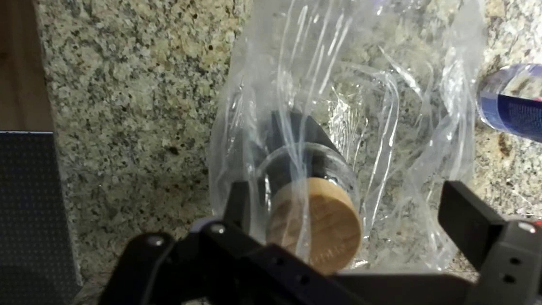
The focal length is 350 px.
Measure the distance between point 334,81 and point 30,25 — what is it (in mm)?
1211

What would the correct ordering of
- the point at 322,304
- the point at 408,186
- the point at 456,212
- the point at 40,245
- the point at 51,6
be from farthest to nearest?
the point at 40,245, the point at 408,186, the point at 51,6, the point at 456,212, the point at 322,304

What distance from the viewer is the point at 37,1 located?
36.0 cm

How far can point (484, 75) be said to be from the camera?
1.250 feet

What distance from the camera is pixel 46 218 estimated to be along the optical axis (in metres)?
1.347

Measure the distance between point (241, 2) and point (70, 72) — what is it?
0.193 meters

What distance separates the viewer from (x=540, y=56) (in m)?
0.376

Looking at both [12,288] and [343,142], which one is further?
[12,288]

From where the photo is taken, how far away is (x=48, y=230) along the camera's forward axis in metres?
1.358

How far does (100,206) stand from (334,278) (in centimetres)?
38.7

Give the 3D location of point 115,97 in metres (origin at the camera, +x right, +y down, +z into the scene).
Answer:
(-0.166, -0.059, 0.384)

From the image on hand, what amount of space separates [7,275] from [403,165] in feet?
5.322

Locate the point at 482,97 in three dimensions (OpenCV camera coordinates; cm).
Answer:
(22.3, -5.8, 36.6)

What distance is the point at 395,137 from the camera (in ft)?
1.305

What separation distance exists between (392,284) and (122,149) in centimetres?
36.7

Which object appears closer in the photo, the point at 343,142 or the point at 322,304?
the point at 322,304

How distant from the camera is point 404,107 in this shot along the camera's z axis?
38.9 centimetres

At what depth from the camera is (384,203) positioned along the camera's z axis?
0.418 m

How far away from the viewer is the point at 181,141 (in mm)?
397

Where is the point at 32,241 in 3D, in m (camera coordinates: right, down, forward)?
(-0.910, 0.341, 1.371)

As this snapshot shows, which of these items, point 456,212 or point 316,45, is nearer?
point 456,212

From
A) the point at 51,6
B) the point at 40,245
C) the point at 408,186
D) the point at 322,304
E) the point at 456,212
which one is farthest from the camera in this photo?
the point at 40,245

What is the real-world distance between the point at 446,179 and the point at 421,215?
0.172ft
